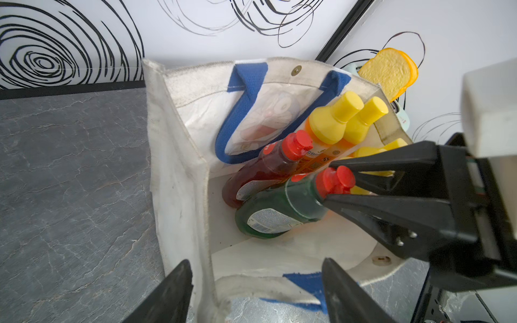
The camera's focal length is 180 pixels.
The distance from the green bottle near (279,207) to the orange bottles near (332,123) is 12.3 centimetres.
For the green bottle near (279,207), the width is 4.9 centimetres.
Seen from the camera, the red bottle near (260,170) lies at a depth of 24.2 centimetres.
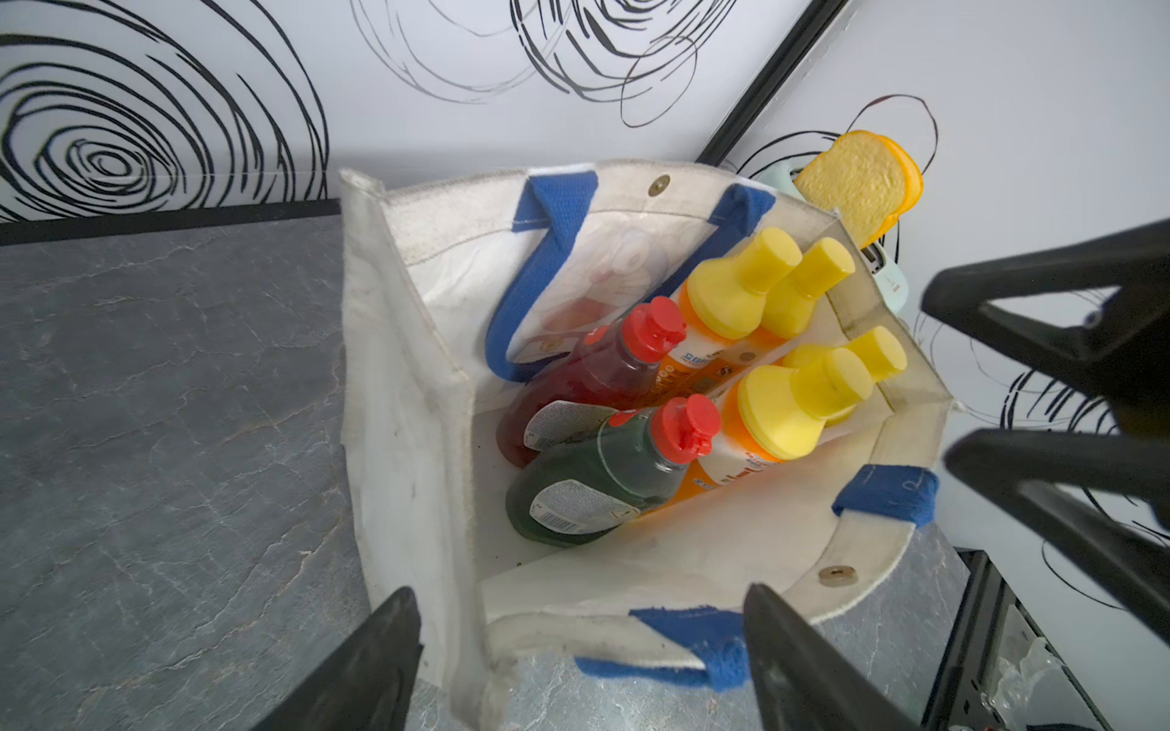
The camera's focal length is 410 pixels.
Seen from the camera, the green bottle lies at a depth of 24.0 centimetres.
